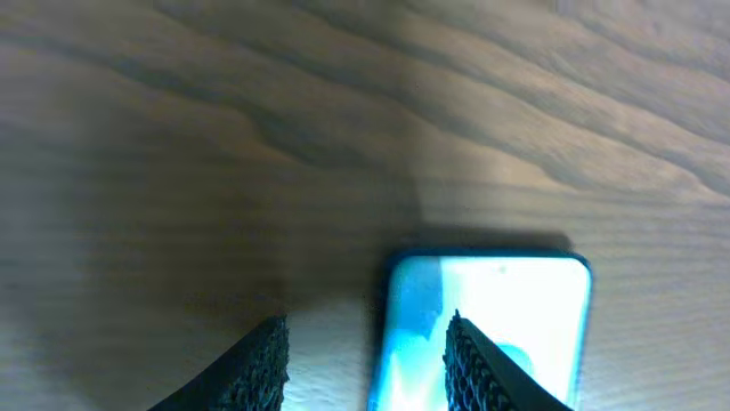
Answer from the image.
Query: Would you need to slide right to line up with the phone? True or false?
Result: True
